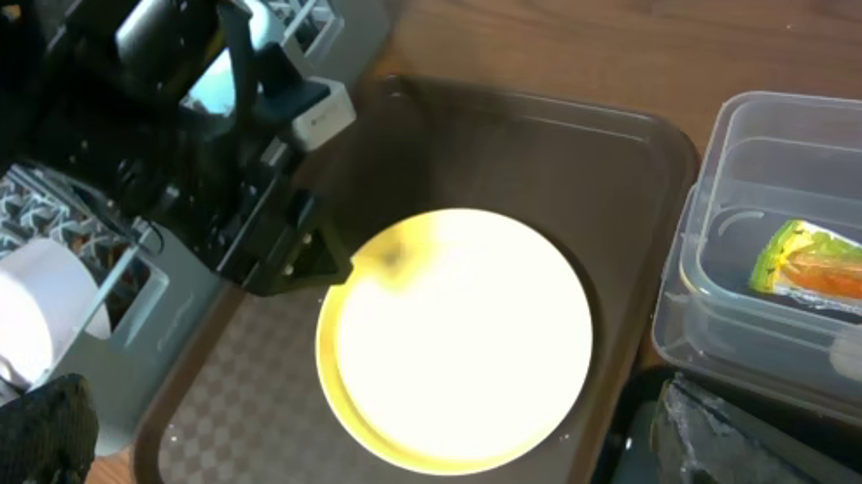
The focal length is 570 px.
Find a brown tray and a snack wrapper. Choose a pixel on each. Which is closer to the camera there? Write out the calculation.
Brown tray: at (254, 467), depth ≈ 39.1 cm
Snack wrapper: at (817, 268), depth ≈ 32.5 cm
Comparison: 32.5 < 39.1
Closer: snack wrapper
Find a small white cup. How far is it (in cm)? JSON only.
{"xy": [32, 294], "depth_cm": 39.5}
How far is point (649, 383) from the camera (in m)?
0.337
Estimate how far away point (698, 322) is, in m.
0.312
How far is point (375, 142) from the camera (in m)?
0.513
